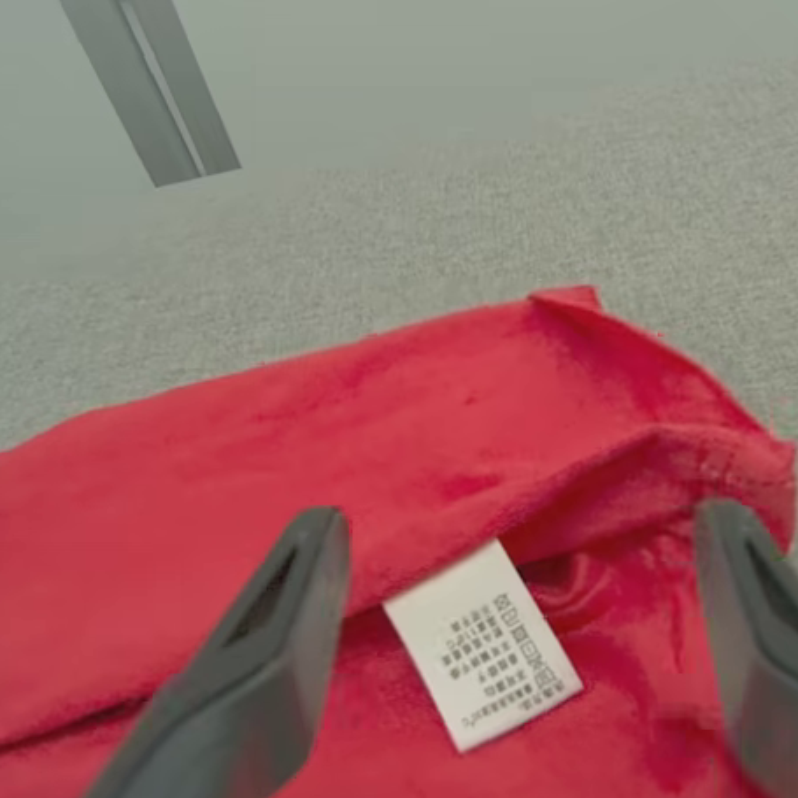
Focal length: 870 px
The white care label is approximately 1.0 in in width.
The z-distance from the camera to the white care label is 6.3 in.
